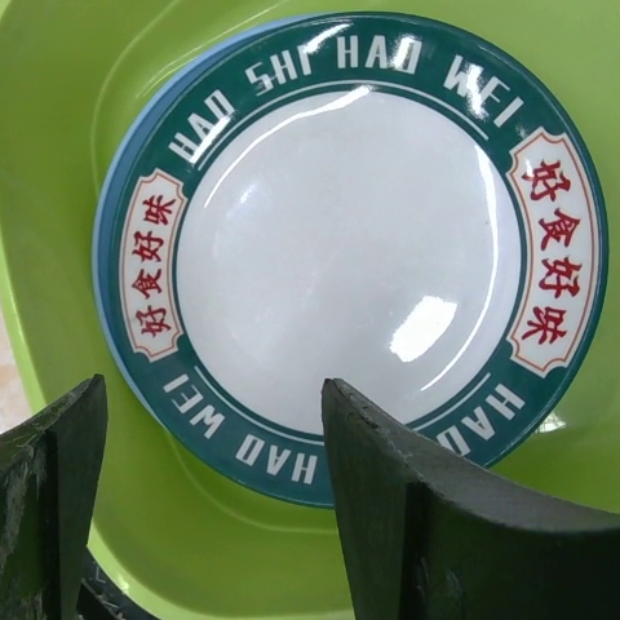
> Ignoring left-right and up-down, how far ahead of the fingers along the gripper's axis is the plate near column 351, row 216?
107 mm.
> Relative to the hand, does the plate near column 351, row 216 fall on the left or right?
Right.
